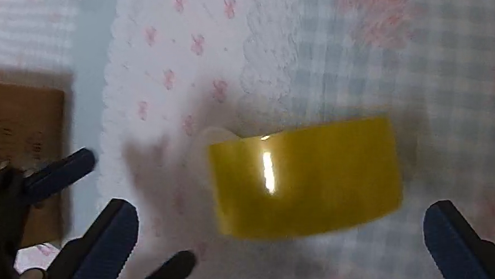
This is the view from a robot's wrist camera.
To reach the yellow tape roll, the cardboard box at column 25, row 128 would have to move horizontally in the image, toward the right.
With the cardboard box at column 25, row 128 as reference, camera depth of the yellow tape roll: closer.
